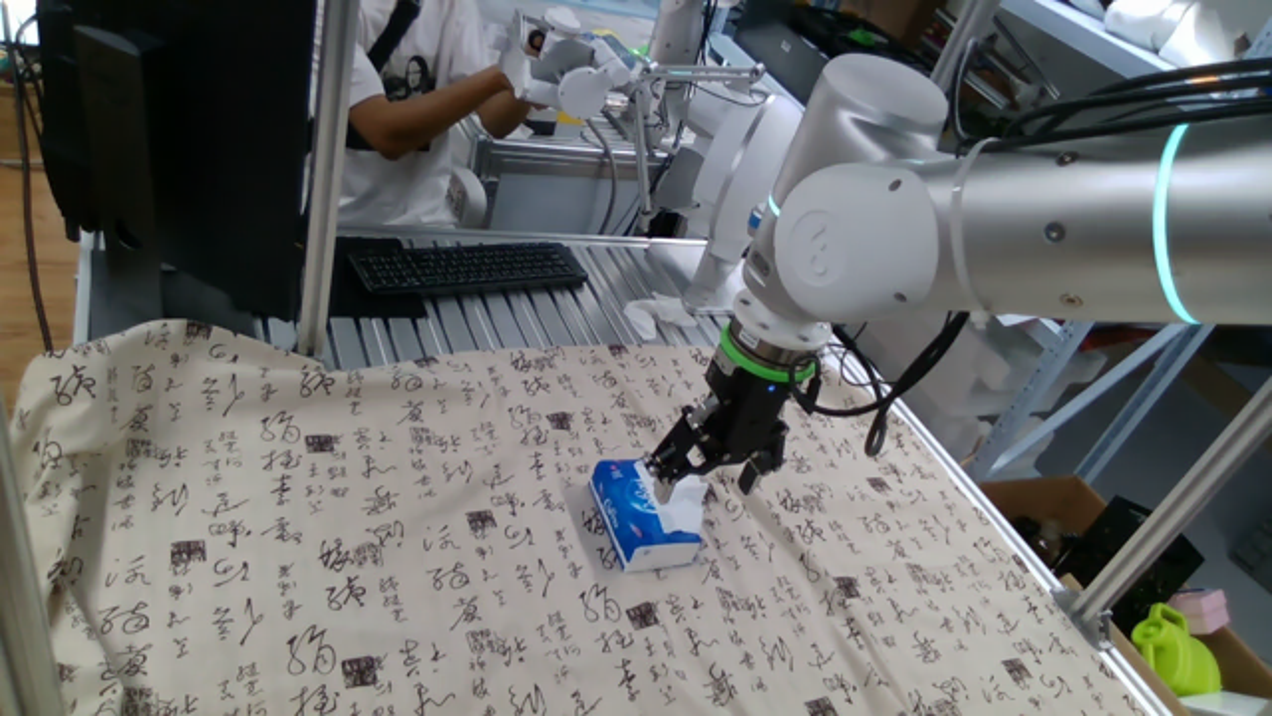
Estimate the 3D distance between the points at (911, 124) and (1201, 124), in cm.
22.4
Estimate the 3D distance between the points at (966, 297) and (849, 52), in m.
0.235
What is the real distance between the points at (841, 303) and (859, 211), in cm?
5.7
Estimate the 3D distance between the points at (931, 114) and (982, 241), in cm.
19.0
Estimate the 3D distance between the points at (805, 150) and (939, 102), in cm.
10.1
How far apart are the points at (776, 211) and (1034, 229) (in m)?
0.296
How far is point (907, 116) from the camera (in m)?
0.619
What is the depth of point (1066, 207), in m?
0.437
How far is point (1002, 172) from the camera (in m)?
0.471
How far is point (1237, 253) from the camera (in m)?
0.383
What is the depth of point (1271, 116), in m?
0.383
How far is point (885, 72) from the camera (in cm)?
62.8
